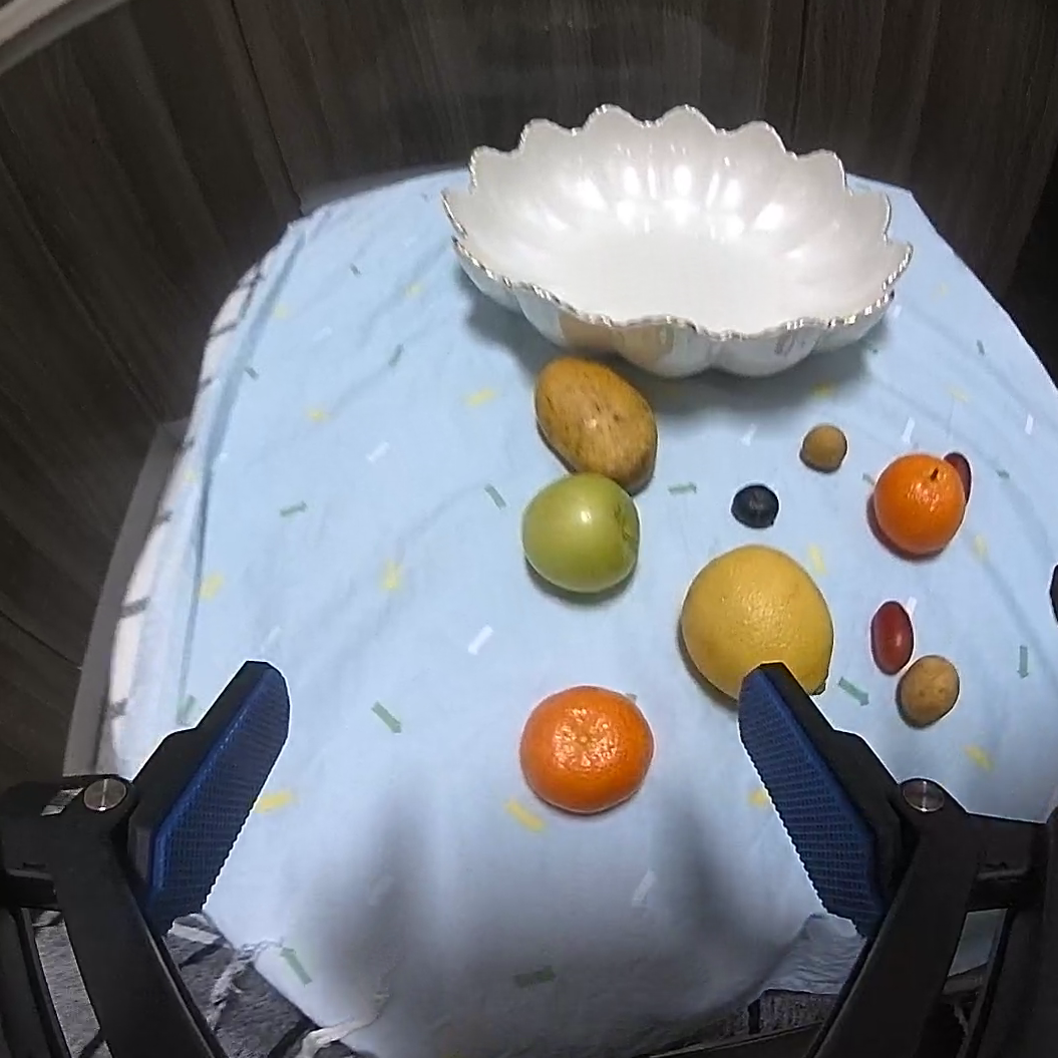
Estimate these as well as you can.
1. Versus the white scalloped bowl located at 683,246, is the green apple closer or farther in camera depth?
Closer.
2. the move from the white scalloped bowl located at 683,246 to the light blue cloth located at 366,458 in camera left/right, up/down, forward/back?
Left 19.3 cm; down 15.5 cm; back 8.3 cm.
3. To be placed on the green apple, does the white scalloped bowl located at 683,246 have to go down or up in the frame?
Down.
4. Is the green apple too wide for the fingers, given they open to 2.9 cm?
Yes.
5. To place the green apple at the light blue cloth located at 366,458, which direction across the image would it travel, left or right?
Left.
